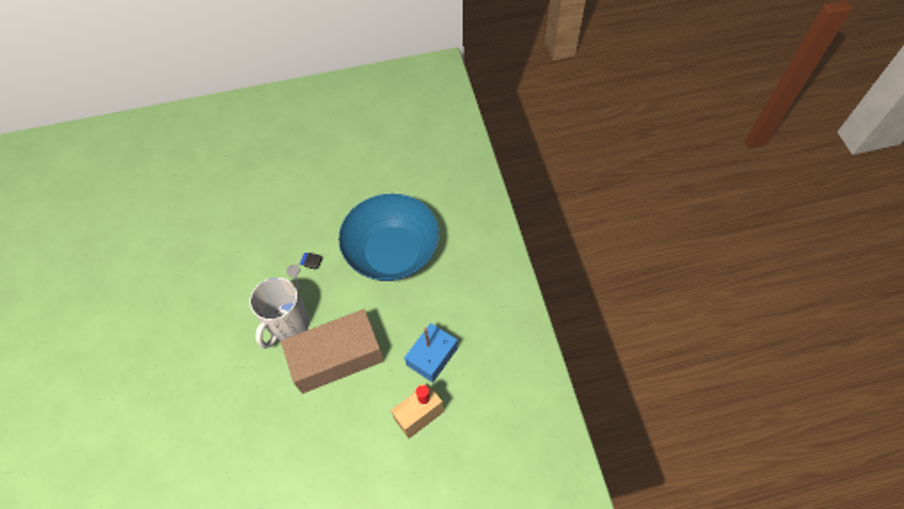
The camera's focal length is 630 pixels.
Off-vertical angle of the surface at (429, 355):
88 degrees
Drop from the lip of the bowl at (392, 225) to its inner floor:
2.0 in
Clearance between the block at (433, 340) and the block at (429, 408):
0.7 in
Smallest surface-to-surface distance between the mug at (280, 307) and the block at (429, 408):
8.5 in
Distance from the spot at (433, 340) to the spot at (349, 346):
5.2 in
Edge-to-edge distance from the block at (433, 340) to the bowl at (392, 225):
3.5 in
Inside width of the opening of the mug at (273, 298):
2.8 in
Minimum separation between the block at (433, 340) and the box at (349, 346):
1.5 in
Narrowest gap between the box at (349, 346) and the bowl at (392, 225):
2.3 in
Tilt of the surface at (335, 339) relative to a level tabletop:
0 degrees
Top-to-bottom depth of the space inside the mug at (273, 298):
3.5 in
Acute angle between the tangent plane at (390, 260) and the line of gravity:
90 degrees
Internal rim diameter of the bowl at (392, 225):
6.7 in
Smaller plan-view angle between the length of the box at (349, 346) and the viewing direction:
71 degrees
